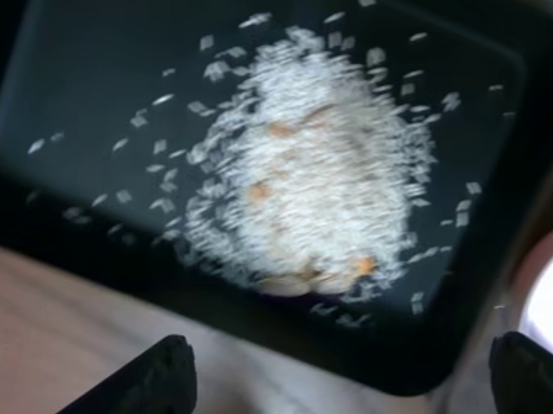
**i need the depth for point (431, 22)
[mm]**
~228mm

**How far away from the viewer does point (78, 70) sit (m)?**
~0.25m

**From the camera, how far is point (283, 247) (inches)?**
~10in

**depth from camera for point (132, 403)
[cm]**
~7cm

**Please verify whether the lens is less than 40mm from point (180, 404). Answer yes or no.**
no

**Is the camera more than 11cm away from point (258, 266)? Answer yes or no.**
yes

